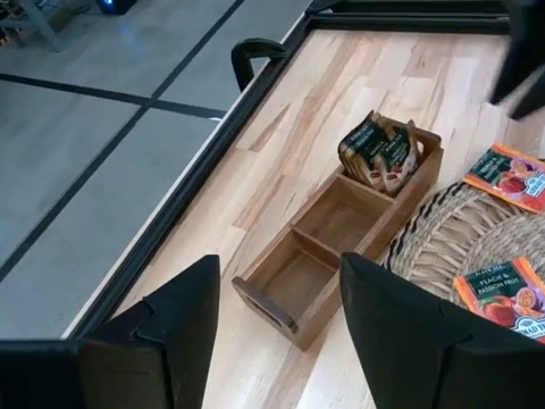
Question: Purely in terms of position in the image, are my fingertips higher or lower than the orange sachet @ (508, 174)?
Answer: lower

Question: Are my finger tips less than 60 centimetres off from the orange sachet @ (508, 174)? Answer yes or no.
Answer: yes

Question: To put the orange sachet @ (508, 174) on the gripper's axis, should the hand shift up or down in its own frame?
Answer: down

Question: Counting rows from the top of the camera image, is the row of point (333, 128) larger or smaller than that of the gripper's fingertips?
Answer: smaller

